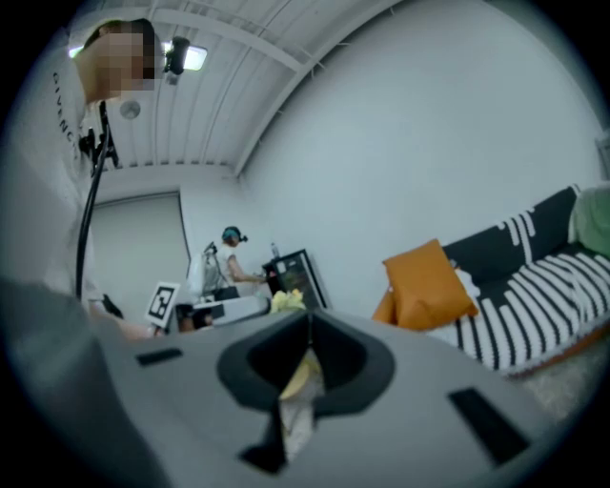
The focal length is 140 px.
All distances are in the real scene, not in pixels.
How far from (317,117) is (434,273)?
1612mm

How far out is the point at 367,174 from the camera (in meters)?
1.03

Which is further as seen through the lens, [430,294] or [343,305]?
[343,305]

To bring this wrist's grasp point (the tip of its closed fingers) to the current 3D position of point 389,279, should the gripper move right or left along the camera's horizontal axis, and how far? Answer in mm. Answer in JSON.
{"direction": "right", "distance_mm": 457}

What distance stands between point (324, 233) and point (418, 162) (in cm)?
100.9

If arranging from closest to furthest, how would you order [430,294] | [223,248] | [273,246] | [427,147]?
[430,294] < [427,147] < [223,248] < [273,246]

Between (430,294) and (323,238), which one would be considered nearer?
(430,294)

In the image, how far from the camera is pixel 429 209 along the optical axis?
31.07 inches

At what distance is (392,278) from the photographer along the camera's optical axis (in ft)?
2.28

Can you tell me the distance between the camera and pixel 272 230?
6.694ft

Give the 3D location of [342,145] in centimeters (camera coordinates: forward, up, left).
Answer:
(110.4, 83.4, -29.3)

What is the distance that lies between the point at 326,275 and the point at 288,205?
0.94m

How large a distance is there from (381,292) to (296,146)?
67.70 inches

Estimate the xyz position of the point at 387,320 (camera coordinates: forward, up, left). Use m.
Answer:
(0.597, -0.392, -0.383)

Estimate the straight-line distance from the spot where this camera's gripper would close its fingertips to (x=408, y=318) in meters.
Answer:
0.64

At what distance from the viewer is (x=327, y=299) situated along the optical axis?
159.0 centimetres

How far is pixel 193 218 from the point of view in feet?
5.42

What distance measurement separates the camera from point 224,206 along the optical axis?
201.5 cm

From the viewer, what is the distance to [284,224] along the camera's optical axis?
1826mm

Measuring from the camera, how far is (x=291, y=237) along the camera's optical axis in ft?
5.88

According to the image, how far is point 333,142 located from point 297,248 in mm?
1210

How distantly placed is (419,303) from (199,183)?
9.175ft

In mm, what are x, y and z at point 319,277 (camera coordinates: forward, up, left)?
(1605, -426, -122)

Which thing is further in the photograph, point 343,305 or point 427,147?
point 343,305

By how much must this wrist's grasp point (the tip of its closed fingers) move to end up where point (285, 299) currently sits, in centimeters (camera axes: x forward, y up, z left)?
(58.8, -24.9, 11.3)

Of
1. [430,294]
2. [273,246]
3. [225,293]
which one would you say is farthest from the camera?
[273,246]

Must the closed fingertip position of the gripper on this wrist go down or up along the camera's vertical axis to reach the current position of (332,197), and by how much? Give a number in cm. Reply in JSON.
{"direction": "up", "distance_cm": 45.3}
